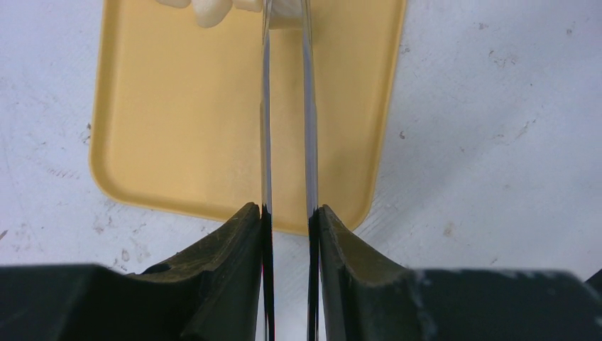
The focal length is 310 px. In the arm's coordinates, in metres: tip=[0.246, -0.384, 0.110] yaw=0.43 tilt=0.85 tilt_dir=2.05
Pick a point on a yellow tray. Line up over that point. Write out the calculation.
Yellow tray: pixel (174, 147)
Where the gripper would land: (300, 192)
Offset right in the picture ~ -0.102 m
Offset up in the picture ~ 0.035 m
Picture right, in the arm's axes = (cos(yaw), sin(yaw)) = (cos(0.43), sin(0.43)) = (0.909, 0.417)
Picture up, in the arm's axes = (-sin(yaw), cos(yaw)) = (-0.417, 0.909)
Move = offset right * picture right + offset up * picture up = -0.102 * (0.909, 0.417) + 0.035 * (-0.417, 0.909) = (-0.107, -0.011) m
Goal = tip + move = (0.246, -0.384) + (-0.107, -0.011) = (0.139, -0.395) m
Distance to move = sqrt((-0.107)**2 + (-0.011)**2) = 0.108 m
Already lined up (within 0.02 m)? 0.108 >= 0.02, so no
